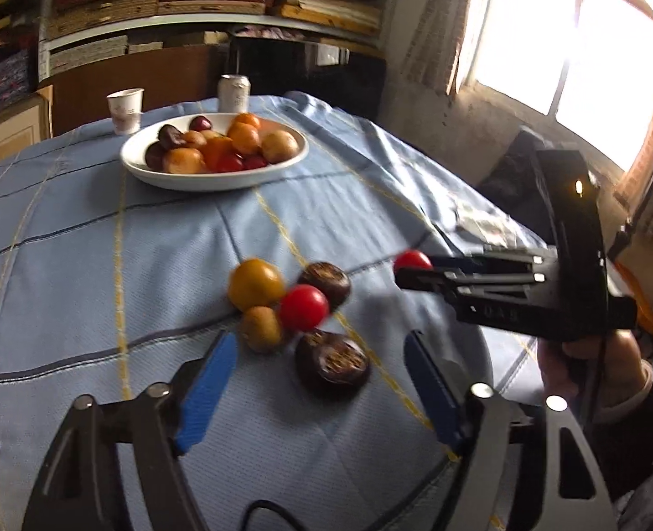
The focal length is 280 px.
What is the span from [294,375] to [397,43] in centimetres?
191.6

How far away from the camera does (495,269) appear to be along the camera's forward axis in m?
0.20

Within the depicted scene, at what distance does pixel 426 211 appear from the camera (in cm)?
35.6

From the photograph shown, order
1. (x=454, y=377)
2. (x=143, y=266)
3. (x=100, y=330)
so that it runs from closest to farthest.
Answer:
1. (x=454, y=377)
2. (x=100, y=330)
3. (x=143, y=266)

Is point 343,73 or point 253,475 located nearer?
point 253,475

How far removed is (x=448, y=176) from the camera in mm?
447

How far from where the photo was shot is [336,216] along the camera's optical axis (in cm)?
30.4

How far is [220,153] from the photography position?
0.950 feet

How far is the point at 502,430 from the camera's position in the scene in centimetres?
5.3

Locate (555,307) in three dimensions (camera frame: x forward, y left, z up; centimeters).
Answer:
(10.7, -11.7, -2.2)

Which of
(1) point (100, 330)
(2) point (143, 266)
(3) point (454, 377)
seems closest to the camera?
(3) point (454, 377)

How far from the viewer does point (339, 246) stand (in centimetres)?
26.8

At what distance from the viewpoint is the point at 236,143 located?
284 millimetres

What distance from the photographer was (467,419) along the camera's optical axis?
6.5 centimetres

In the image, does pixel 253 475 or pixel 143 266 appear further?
pixel 143 266

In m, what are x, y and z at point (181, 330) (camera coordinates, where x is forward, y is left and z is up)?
(0.168, 0.098, -0.044)

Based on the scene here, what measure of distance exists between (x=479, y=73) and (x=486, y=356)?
5.675ft

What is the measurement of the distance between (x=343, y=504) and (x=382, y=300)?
157 mm

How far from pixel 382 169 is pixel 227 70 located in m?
1.10

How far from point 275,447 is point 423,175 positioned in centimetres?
44.6

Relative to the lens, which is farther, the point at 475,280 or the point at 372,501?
the point at 475,280

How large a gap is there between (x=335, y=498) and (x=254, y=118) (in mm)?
460

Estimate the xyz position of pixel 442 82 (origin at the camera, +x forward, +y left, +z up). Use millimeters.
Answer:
(1154, -618, 959)
